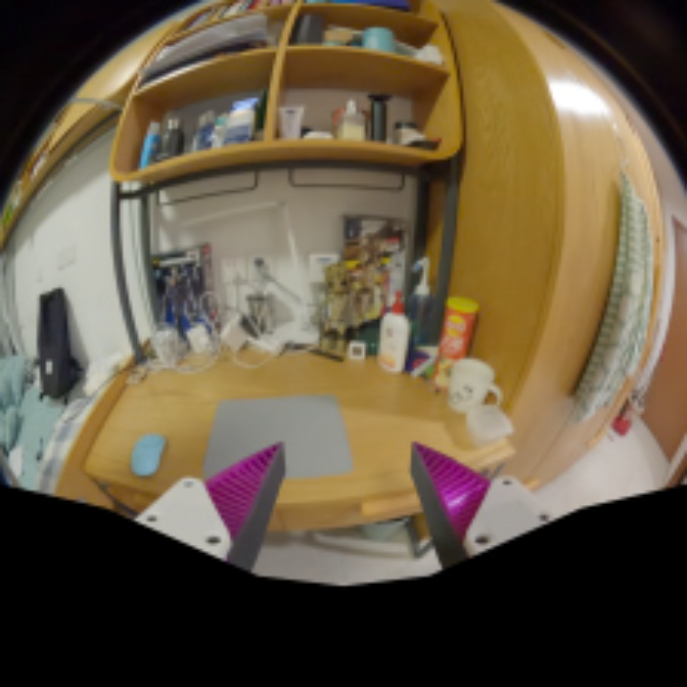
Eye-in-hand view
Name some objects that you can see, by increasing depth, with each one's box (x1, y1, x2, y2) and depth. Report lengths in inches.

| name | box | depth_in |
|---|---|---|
| blue computer mouse | [132, 436, 166, 475] | 15.2 |
| white tube | [279, 104, 304, 138] | 16.5 |
| clear plastic container | [466, 405, 515, 448] | 17.7 |
| gray mat | [202, 396, 353, 478] | 19.3 |
| white mug | [448, 359, 503, 414] | 19.6 |
| red chip can | [432, 297, 478, 390] | 20.2 |
| clear pump bottle | [408, 258, 436, 350] | 28.3 |

